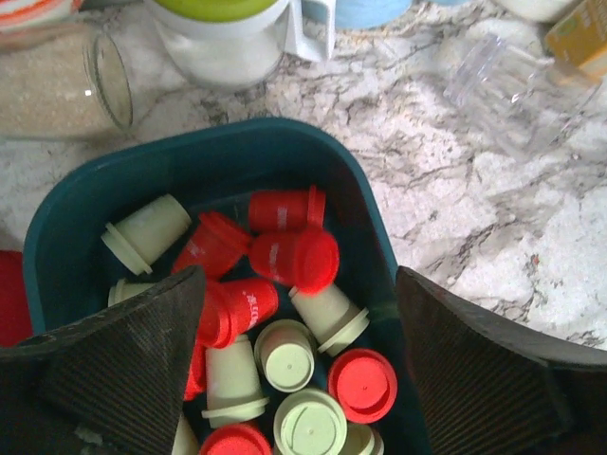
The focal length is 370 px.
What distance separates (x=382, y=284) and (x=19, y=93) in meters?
0.223

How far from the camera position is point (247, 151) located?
0.666ft

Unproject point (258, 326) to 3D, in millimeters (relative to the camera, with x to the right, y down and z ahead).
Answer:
(-27, 58, 220)

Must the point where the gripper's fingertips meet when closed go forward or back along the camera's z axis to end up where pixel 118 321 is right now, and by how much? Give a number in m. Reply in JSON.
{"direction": "back", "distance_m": 0.062}

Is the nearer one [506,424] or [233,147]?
[506,424]

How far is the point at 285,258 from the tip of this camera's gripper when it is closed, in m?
0.039

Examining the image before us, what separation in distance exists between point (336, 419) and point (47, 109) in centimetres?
22.6

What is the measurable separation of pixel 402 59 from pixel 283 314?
20.2 centimetres

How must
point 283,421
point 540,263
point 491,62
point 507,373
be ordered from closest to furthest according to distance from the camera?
point 507,373
point 283,421
point 491,62
point 540,263

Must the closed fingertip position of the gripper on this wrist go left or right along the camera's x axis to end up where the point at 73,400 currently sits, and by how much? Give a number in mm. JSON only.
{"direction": "left", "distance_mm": 37}

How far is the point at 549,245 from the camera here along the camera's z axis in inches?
10.24

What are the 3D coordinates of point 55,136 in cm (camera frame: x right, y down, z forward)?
(-14.1, -5.3, 21.0)

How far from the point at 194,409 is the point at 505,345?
0.194 m

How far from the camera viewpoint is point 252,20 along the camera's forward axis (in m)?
0.187

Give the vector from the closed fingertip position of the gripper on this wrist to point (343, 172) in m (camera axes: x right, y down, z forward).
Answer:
(0.027, -0.047, 0.042)

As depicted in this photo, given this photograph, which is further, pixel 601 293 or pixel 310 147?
pixel 601 293

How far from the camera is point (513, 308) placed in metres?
0.250

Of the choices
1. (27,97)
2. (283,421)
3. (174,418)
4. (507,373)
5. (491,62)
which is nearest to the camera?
(507,373)

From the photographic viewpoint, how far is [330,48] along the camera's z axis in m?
0.236

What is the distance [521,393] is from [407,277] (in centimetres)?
7.3

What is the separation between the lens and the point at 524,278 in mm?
254

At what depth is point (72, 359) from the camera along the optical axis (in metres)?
0.068

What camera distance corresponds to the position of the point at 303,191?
8.60 inches

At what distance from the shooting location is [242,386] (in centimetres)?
19.2

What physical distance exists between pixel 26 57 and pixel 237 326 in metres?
0.187

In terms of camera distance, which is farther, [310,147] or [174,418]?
[310,147]

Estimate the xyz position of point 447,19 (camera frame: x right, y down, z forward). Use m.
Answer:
(0.110, -0.160, 0.281)
